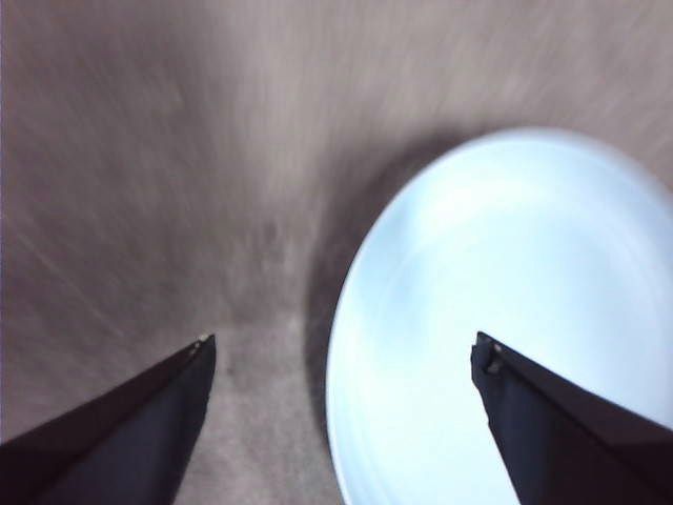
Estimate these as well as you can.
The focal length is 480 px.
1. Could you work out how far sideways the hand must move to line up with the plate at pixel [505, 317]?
Measured sideways from the fingers, the position of the plate at pixel [505, 317] is 7.2 cm to the right.
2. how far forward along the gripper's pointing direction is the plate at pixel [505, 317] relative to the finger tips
The remaining forward travel before the fingers are even with the plate at pixel [505, 317] is 7.7 cm.
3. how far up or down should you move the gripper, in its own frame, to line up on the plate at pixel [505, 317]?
The up/down offset of the plate at pixel [505, 317] from the tool axis, in the gripper's frame, is 3.1 cm down.
